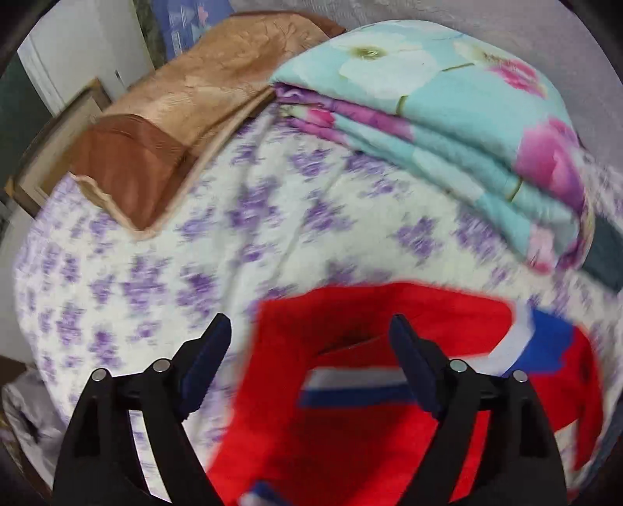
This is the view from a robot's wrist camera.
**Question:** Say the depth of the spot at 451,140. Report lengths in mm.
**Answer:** 184 millimeters

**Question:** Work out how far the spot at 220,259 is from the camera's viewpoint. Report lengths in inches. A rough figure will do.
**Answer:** 8 inches

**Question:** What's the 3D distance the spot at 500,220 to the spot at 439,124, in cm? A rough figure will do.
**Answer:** 12 centimeters

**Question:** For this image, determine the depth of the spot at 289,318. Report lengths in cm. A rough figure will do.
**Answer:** 19 centimeters

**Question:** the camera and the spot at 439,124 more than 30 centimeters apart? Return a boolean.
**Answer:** false

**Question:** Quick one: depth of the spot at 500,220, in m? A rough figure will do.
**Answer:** 0.19 meters

